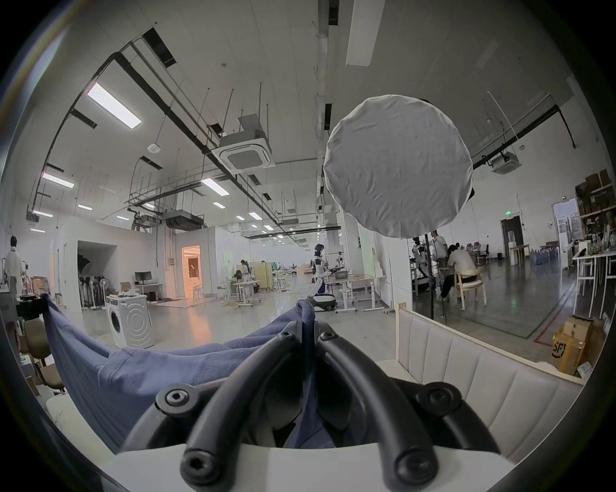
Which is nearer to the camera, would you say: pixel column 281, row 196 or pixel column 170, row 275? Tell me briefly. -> Pixel column 170, row 275.
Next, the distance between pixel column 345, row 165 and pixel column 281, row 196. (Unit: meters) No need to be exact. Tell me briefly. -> Around 7.7 m.
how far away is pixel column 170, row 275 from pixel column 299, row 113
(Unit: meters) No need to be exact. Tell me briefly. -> roughly 7.6 m
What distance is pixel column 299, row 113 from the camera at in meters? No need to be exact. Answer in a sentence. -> The camera is 4.2 m from pixel column 299, row 113.
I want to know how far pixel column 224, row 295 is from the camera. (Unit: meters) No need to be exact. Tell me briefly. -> About 6.3 m.
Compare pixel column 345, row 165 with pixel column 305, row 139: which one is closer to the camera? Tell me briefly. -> Looks like pixel column 345, row 165.
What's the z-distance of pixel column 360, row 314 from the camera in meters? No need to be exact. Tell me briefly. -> Looks like 3.4 m.
